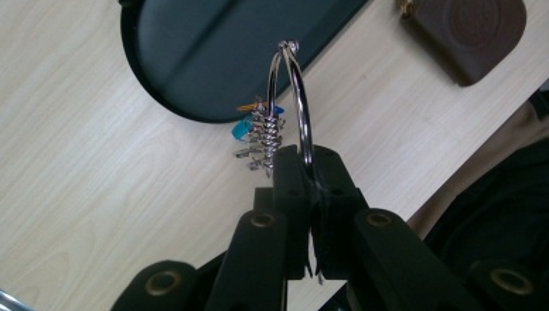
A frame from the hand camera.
What distance separates the spot at (x=450, y=225) from the camera?
=> 39.9 centimeters
Has the spot at (x=231, y=23) got more than 60 centimeters of space between it and the camera?
=> no
I want to know how far the spot at (x=231, y=23) is from the spot at (x=23, y=188).
=> 25.4 centimeters
Let me check the distance from the spot at (x=50, y=304) to the spot at (x=74, y=51).
=> 26.0 centimeters
In this picture, how far from the camera is the spot at (x=125, y=115)?
=> 29.0 centimeters
what depth is the spot at (x=23, y=109) at
=> 27.9 centimeters
Work out how far the spot at (x=450, y=225) is from the spot at (x=125, y=115).
=> 40.8 centimeters
What's the camera depth reading for the spot at (x=23, y=188)?
=> 29.3 centimeters
